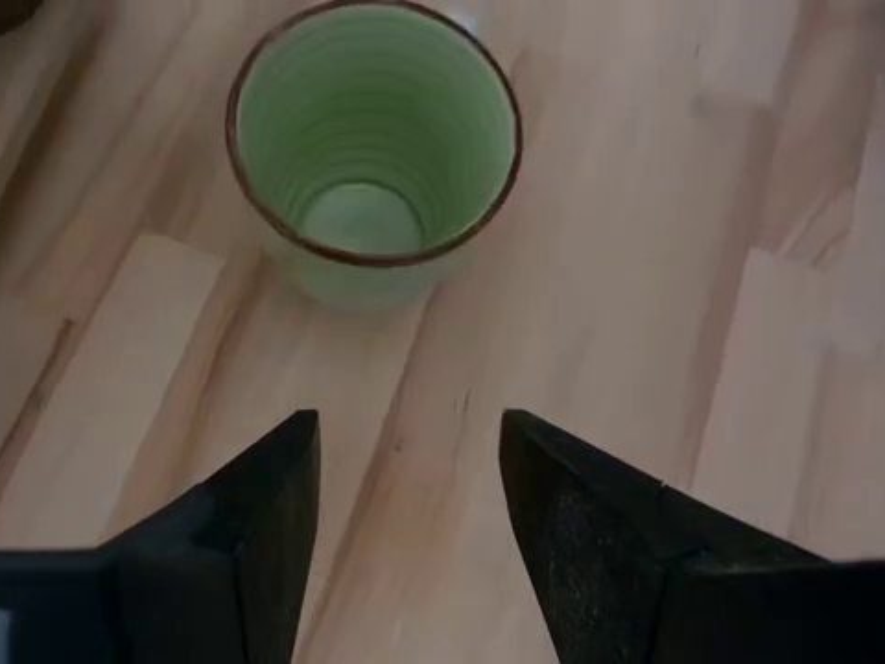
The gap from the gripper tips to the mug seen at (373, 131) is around seventeen centimetres.
